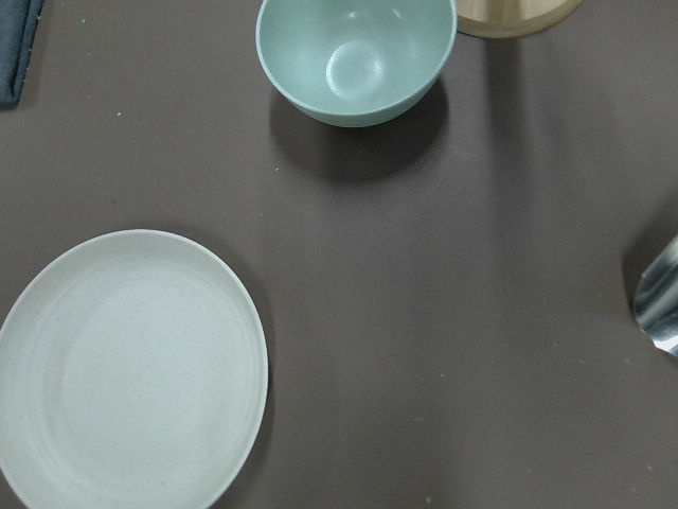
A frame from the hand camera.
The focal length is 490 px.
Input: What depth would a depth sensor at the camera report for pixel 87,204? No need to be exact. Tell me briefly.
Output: The camera sees pixel 87,204 at a depth of 39 cm.
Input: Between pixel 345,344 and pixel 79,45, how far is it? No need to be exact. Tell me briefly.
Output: The estimated distance from pixel 345,344 to pixel 79,45 is 34 cm.
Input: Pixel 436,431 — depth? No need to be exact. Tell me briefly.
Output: From the lens, pixel 436,431 is about 31 cm away.
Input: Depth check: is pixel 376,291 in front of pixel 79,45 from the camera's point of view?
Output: Yes
